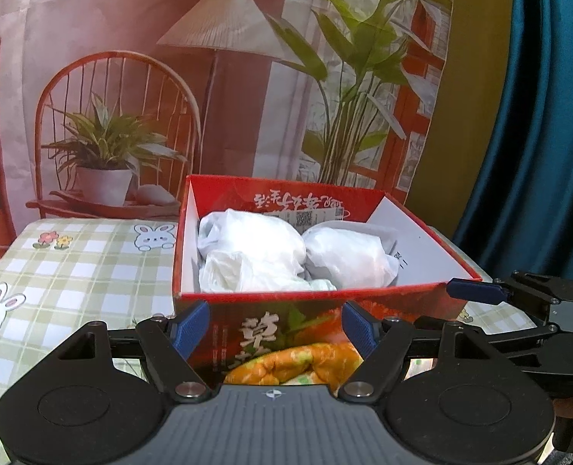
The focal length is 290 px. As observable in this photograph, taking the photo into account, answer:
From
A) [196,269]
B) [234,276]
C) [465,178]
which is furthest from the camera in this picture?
[465,178]

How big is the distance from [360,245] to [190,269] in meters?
0.19

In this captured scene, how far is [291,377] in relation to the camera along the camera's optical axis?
0.638 feet

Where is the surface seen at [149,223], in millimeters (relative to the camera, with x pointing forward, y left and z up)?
(483, 249, 18)

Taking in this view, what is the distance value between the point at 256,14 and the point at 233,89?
0.16 metres

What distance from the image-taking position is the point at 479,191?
695mm

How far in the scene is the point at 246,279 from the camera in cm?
22.7

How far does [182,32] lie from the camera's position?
409 mm

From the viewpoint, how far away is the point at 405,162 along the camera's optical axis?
24.72 inches

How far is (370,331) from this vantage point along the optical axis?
104mm

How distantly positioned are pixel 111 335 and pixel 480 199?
893 mm

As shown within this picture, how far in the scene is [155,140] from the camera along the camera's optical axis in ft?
1.66

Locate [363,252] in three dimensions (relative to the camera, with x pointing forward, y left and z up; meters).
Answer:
(0.315, -0.087, -0.023)

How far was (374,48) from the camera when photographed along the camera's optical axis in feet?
1.57

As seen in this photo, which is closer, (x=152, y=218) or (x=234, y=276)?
(x=234, y=276)

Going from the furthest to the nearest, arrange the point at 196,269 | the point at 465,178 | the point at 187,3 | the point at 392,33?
the point at 465,178, the point at 392,33, the point at 187,3, the point at 196,269

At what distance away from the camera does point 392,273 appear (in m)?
0.33

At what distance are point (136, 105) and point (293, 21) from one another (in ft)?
1.12

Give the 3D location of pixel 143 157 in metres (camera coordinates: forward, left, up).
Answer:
(0.518, 0.289, 0.154)

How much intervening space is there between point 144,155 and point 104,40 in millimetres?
267

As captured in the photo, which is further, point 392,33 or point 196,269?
point 392,33

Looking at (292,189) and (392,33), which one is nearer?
(292,189)

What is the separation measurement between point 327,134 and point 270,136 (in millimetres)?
118
